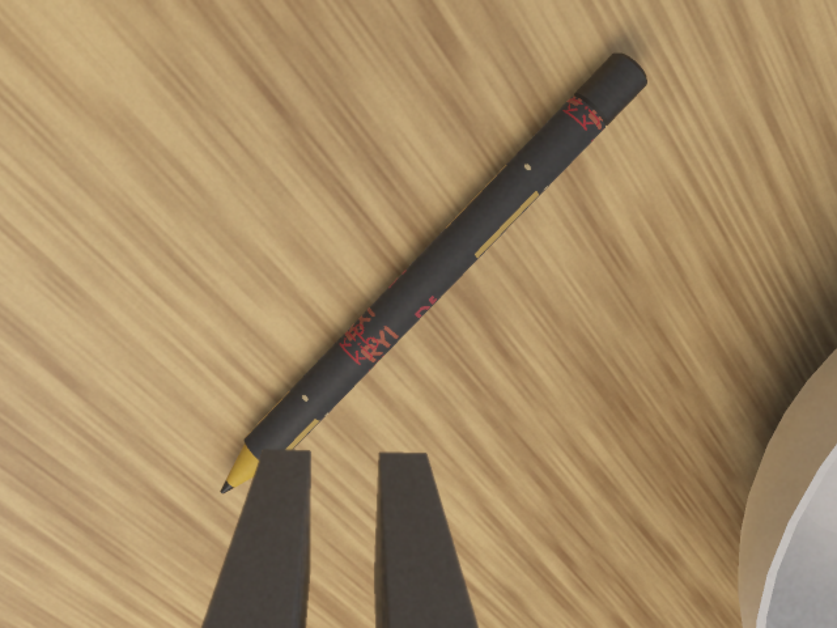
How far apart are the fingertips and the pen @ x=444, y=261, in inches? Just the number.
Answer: 4.9
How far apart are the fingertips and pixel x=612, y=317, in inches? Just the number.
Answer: 6.7
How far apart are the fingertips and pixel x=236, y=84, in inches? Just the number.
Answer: 4.8
